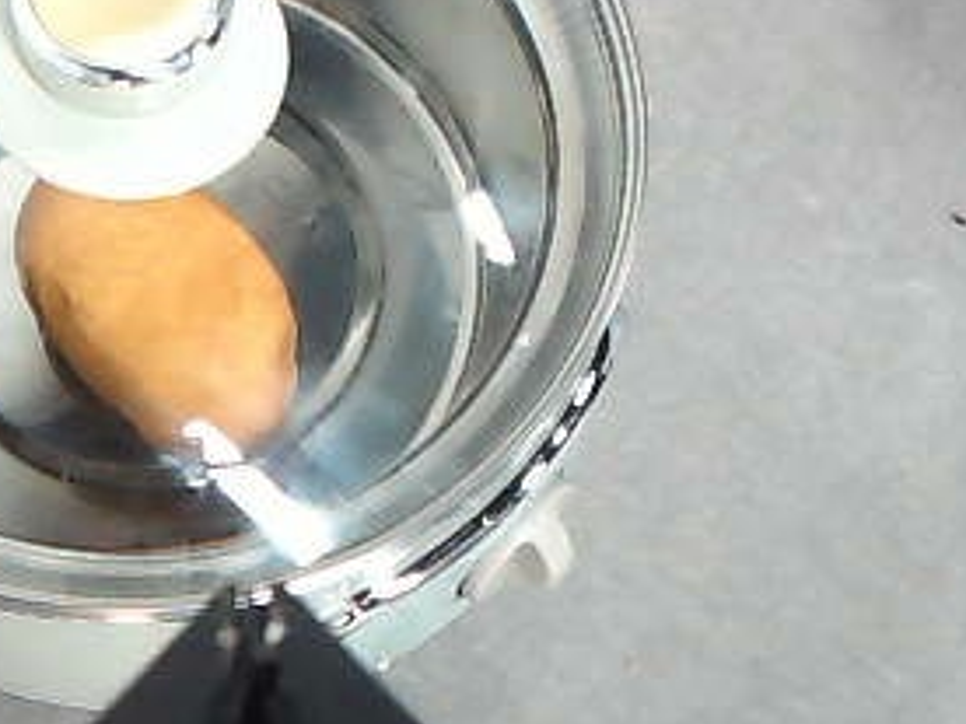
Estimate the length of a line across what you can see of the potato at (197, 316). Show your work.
Real span: about 6.8 cm
Endpoints: (36, 316), (295, 316)
Span in the image = 295 - 36 = 259 px
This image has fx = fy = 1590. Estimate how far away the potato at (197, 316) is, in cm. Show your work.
Distance from the camera = focal length * real span / span in the image = 1590 * 6.8 / 259 = 41.7 cm
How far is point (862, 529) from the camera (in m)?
0.487
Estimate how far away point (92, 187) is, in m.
0.335
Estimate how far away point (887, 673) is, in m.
0.472
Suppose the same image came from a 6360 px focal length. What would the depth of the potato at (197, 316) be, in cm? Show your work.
Distance from the camera = focal length * real span / span in the image = 6360 * 6.8 / 259 = 167.0 cm
